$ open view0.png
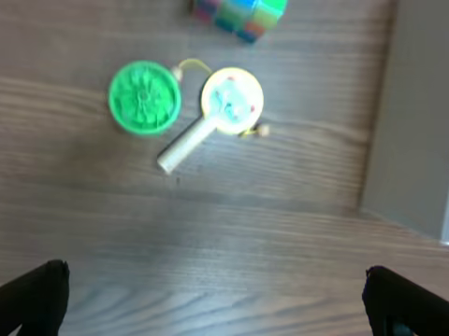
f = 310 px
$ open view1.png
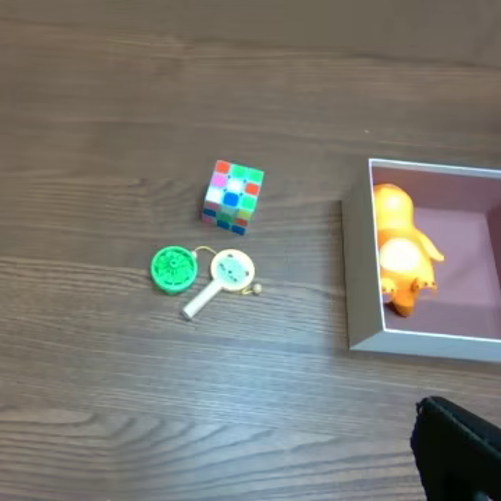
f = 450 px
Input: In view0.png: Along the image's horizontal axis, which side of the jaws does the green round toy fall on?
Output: left
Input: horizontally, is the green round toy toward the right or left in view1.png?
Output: left
